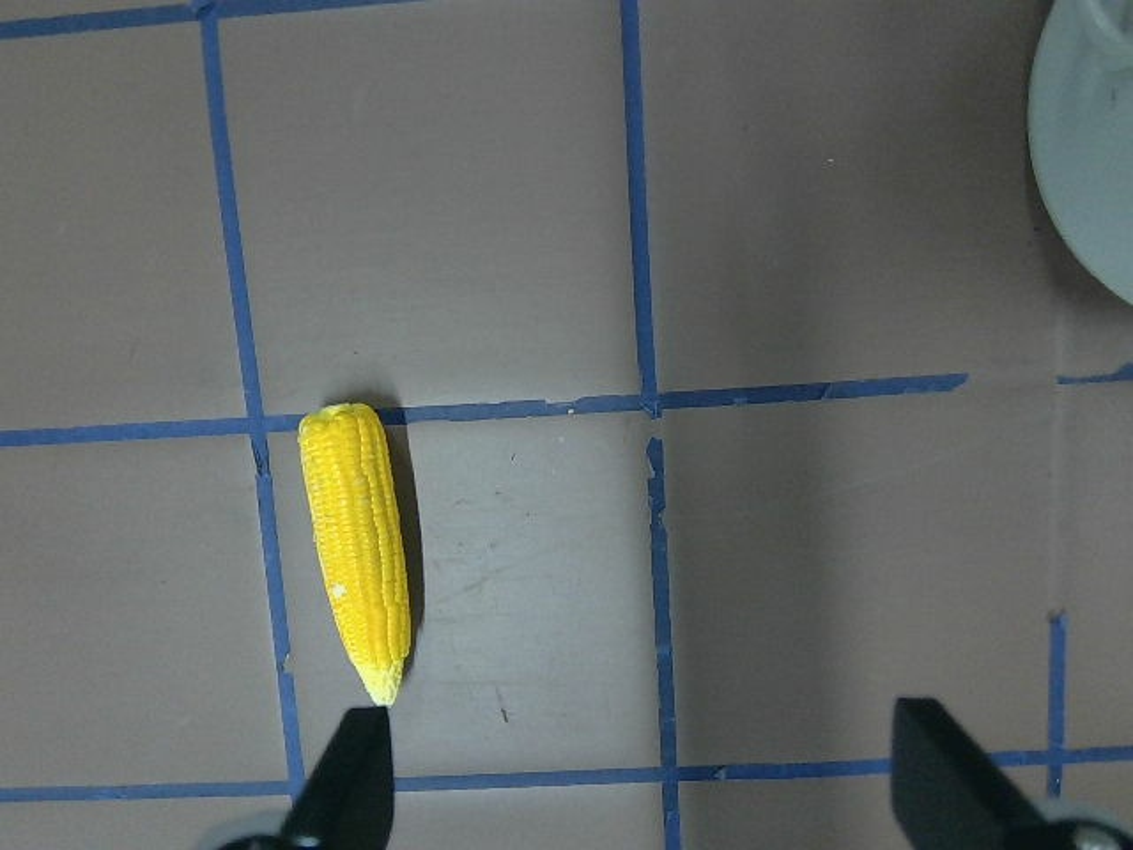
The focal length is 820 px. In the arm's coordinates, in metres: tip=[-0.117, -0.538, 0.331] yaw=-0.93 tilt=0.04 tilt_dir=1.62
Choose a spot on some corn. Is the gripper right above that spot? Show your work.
Corn: at (344, 450)
Going straight down, the gripper lands at: (613, 469)
Error right in the image ≈ -0.152 m
Error up in the image ≈ 0.020 m
Image right, in the arm's axes = (cos(yaw), sin(yaw)) = (cos(-0.93), sin(-0.93)) = (0.598, -0.802)
Image up, in the arm's axes = (-sin(yaw), cos(yaw)) = (0.802, 0.598)
Move = error right × image right + error up × image up = -0.152 × (0.598, -0.802) + 0.020 × (0.802, 0.598) = (-0.075, 0.134) m
Goal = tip + move = (-0.117, -0.538) + (-0.075, 0.134) = (-0.192, -0.404) m
Distance to move = √((-0.075)² + 0.134²) = 0.154 m
Lined up (within 0.02 m)? 0.154 ≥ 0.02, so no
